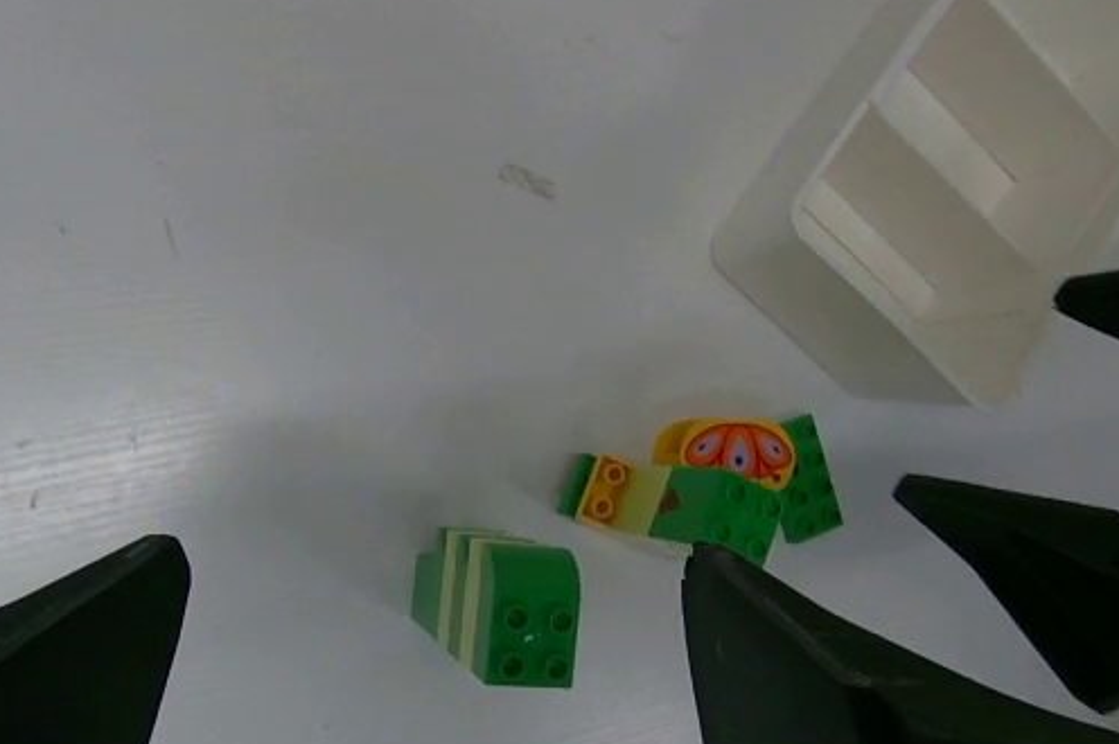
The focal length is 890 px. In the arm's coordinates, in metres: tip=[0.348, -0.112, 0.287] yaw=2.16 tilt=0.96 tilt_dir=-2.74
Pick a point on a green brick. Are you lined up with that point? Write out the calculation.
Green brick: at (709, 503)
Going straight down, the gripper lands at: (296, 526)
Gap right in the image ≈ 0.143 m
Gap up in the image ≈ 0.010 m
Image right, in the arm's axes = (cos(yaw), sin(yaw)) = (cos(2.16), sin(2.16)) = (-0.556, 0.831)
Image up, in the arm's axes = (-sin(yaw), cos(yaw)) = (-0.831, -0.556)
Move = gap right × image right + gap up × image up = 0.143 × (-0.556, 0.831) + 0.010 × (-0.831, -0.556) = (-0.088, 0.113) m
Goal = tip + move = (0.348, -0.112) + (-0.088, 0.113) = (0.260, 0.001) m
Length of the move = √((-0.088)² + 0.113²) = 0.143 m
Lined up (within 0.02 m)? 0.143 ≥ 0.02, so no
